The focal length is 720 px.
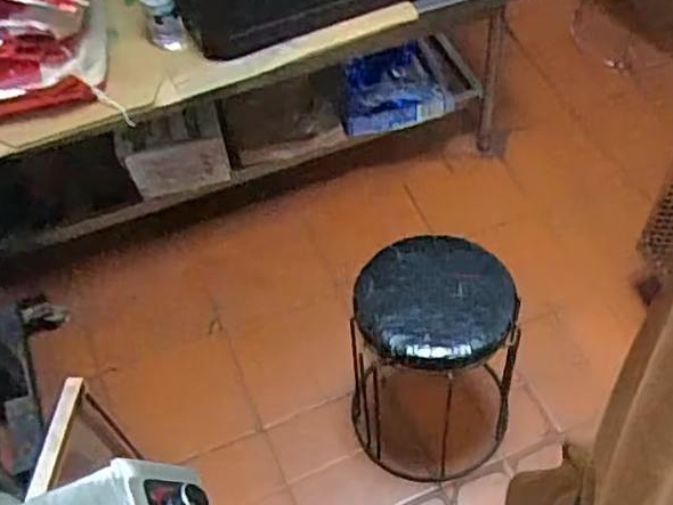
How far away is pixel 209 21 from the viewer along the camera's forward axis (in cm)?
157.5

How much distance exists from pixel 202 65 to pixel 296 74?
0.214 metres

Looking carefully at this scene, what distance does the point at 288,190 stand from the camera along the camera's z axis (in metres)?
1.970

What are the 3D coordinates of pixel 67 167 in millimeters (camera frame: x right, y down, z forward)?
(-585, -176, 1744)

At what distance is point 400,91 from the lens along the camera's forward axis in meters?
1.814

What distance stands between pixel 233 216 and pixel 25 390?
2.137 feet

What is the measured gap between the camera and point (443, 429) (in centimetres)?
150.0

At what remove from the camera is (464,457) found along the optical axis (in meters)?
1.481

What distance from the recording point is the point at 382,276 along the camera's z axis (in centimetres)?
126.1

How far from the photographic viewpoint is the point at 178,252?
1.936m

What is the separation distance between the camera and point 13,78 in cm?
142.6

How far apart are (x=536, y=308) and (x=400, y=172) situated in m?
0.576

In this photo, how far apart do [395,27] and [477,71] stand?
33.0 cm

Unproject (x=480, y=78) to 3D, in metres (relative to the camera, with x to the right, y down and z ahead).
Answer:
(0.380, -0.435, 1.878)

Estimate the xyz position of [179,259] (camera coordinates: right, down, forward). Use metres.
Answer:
(-0.389, 0.030, 1.929)

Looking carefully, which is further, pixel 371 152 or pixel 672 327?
pixel 371 152

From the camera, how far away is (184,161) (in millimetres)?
1789

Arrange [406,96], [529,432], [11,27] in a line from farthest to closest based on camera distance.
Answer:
[406,96]
[529,432]
[11,27]

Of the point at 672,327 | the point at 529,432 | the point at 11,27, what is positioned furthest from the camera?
the point at 529,432

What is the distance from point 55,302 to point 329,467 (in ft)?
2.685

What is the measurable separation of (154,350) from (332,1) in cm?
94.9

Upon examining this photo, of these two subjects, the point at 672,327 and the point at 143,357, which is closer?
the point at 672,327

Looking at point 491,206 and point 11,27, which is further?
point 491,206
